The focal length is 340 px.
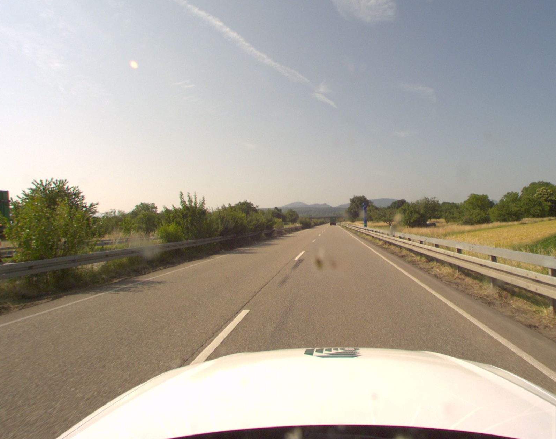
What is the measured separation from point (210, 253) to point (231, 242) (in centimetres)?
520

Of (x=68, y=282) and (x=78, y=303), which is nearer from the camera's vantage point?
(x=78, y=303)

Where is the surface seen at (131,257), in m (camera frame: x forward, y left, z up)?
(13.18, 5.14, -1.35)

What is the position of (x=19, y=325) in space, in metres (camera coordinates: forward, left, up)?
(5.87, 3.89, -1.62)

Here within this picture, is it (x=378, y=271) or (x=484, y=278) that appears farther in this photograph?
(x=378, y=271)

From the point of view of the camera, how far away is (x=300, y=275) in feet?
32.0

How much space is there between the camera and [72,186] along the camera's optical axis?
62486mm

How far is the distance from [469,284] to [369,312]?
3.86m

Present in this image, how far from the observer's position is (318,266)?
11733mm

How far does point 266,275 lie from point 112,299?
3.82 metres

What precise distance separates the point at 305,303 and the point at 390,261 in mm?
6941

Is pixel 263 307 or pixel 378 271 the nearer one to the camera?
pixel 263 307

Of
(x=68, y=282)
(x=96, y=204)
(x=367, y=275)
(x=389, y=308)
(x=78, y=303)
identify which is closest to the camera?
(x=389, y=308)

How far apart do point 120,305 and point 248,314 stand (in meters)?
2.73

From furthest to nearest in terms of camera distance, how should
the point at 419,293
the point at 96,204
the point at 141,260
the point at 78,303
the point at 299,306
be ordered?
the point at 96,204
the point at 141,260
the point at 78,303
the point at 419,293
the point at 299,306

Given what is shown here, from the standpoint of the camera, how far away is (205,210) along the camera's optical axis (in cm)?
1870

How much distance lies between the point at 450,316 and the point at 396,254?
1066 centimetres

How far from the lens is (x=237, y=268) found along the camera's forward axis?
11.7 meters

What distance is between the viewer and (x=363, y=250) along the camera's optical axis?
56.4ft

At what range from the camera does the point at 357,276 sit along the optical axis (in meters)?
9.18

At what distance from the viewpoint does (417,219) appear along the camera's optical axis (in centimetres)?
6450

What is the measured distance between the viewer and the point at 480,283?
7.29 meters

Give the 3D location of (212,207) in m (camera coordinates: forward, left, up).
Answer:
(22.81, 4.03, 0.75)
